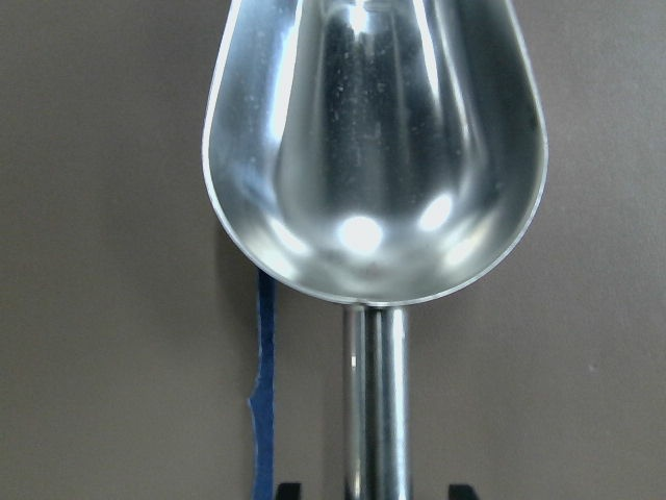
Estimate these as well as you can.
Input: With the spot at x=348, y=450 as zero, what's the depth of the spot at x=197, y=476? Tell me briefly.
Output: 2.7 centimeters farther.
